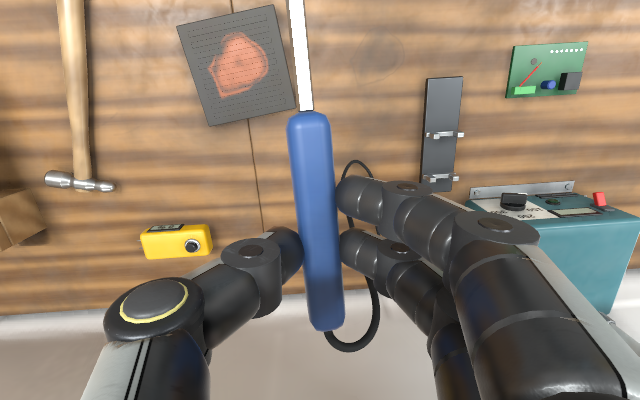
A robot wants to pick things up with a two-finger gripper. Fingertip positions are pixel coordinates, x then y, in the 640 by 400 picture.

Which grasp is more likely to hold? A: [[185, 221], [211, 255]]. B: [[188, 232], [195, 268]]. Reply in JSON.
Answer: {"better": "A", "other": "slips"}

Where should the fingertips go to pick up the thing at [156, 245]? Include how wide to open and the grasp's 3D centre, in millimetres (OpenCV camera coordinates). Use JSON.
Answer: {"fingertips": [[173, 220], [183, 257]], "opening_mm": 80, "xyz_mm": [-267, 74, 555]}

